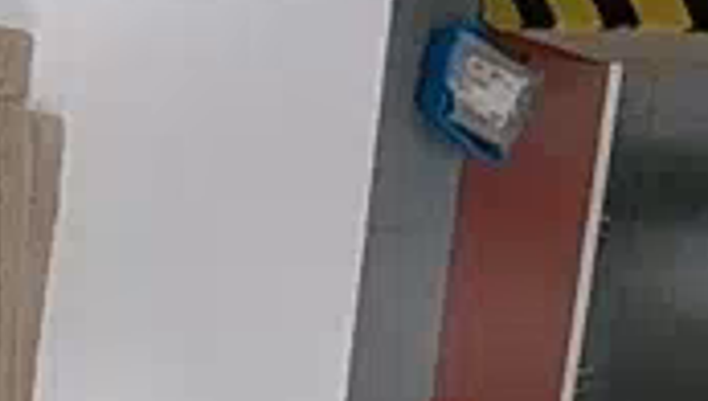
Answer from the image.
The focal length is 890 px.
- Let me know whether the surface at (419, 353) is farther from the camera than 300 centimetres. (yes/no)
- No.
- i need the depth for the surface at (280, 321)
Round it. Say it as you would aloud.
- Thirty-eight centimetres.
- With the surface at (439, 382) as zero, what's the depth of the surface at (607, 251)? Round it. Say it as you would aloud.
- Eighty-one centimetres.
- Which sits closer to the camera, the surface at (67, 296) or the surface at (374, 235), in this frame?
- The surface at (67, 296).
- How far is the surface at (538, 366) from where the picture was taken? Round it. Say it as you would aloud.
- Two hundred sixty-eight centimetres.
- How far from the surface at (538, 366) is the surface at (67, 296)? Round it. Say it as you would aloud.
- Two hundred fifty-two centimetres.
